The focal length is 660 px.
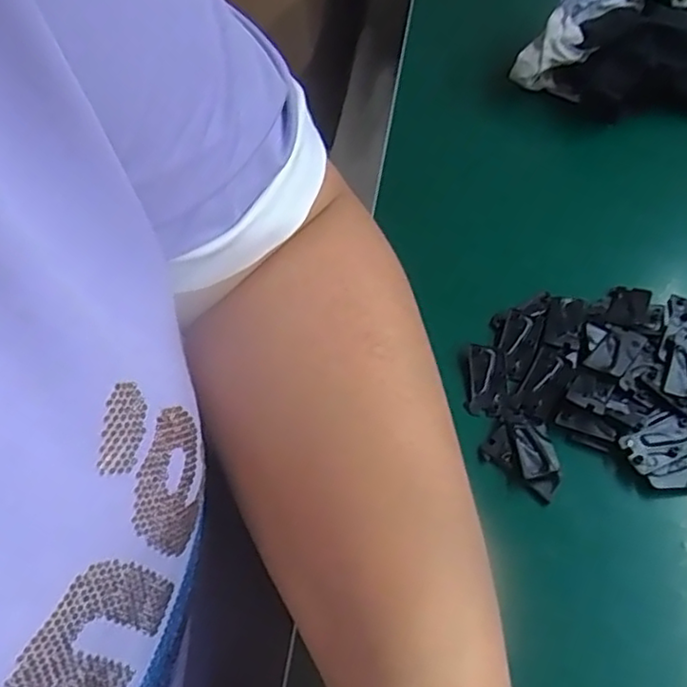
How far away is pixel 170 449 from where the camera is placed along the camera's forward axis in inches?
7.68

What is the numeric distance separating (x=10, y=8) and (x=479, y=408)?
8.61 inches

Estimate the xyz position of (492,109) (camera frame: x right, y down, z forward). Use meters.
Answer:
(0.104, -0.162, 0.456)

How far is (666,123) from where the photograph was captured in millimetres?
402

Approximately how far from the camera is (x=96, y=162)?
17.8 centimetres

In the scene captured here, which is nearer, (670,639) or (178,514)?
(178,514)

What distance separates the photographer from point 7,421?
155 mm

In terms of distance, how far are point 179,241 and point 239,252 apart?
2.3 cm

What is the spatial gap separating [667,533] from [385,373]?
131mm

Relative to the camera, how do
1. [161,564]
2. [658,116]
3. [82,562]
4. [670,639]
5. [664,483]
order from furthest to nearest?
[658,116] → [664,483] → [670,639] → [161,564] → [82,562]

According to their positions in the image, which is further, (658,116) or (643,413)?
(658,116)

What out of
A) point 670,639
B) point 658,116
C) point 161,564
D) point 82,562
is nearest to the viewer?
point 82,562

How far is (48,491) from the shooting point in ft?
0.538

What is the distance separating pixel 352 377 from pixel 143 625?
0.098m

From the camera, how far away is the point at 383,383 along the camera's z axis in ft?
0.721

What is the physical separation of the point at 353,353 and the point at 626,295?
0.540 ft

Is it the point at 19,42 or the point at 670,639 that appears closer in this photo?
the point at 19,42

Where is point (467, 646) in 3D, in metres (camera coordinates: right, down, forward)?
(0.031, 0.076, 0.165)

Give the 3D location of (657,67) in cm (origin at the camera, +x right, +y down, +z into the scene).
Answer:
(18.2, -16.0, 37.9)

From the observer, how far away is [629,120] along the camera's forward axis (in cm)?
39.5

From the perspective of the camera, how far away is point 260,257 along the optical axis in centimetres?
24.1

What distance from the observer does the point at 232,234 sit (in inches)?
8.87

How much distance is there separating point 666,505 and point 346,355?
144mm
